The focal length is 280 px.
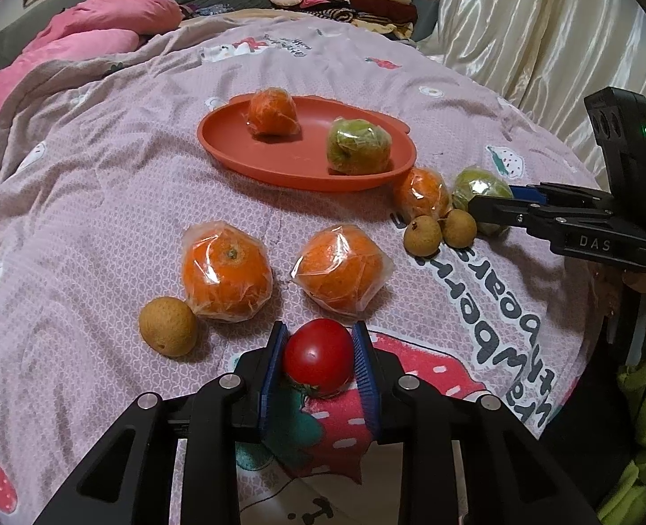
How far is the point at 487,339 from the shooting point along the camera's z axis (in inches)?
5.17

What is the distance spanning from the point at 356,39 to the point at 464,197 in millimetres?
592

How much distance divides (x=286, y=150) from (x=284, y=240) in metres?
0.089

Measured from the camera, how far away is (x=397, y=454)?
9.6 centimetres

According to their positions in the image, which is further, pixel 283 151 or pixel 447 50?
pixel 447 50

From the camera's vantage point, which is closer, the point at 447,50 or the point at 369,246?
the point at 369,246

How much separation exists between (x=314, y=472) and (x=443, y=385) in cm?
7.3

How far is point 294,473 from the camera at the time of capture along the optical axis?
0.089 metres

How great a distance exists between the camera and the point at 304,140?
20.7 centimetres

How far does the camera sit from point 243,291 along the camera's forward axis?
106mm

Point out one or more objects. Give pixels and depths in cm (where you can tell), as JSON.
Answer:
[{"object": "orange plate", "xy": [247, 159]}, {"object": "wrapped green fruit", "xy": [358, 145], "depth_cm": 15.6}, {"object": "small red tomato", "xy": [318, 357], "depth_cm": 10.0}]

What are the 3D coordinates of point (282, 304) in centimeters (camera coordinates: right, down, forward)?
(-1.9, 2.0, 12.9)

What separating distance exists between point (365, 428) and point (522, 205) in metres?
0.159

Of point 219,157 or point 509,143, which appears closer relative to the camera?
point 219,157

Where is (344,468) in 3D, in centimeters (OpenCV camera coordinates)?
(1.0, 8.6, 9.1)

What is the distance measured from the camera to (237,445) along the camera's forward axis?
0.297 feet

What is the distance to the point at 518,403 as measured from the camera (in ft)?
0.367

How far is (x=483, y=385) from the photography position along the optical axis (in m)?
0.109
